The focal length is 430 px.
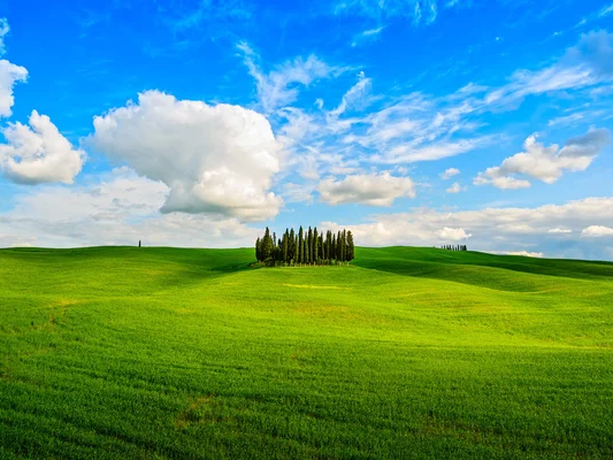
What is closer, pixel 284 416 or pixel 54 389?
pixel 284 416

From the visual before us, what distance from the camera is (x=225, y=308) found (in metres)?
37.3

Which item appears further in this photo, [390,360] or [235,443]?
[390,360]

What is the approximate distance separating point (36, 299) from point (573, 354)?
38124mm

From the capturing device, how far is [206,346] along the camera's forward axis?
2278 centimetres

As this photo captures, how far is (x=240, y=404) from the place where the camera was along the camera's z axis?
1488cm

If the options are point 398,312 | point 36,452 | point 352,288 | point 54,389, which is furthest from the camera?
point 352,288

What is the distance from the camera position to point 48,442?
483 inches

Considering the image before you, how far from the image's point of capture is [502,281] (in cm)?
6464

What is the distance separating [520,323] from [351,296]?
1947 cm

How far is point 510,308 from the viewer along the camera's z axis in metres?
41.6

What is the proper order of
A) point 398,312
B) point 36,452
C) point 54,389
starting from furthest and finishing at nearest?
point 398,312 > point 54,389 > point 36,452

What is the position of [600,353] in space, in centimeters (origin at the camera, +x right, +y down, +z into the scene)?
(1537, 647, 2226)

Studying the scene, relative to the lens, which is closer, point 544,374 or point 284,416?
point 284,416

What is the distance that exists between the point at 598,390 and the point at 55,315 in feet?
99.6

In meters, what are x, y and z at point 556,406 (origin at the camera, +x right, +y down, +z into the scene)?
(8.54, 6.05, 14.60)

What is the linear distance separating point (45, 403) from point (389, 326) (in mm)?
24432

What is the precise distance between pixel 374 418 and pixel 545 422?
5.32 meters

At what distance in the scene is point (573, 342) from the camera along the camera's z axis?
3098 cm

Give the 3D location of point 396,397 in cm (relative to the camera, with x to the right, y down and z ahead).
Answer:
(322, 600, 1536)

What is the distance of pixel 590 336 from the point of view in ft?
105

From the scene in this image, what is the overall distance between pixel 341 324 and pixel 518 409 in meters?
19.5

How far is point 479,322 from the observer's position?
120 ft
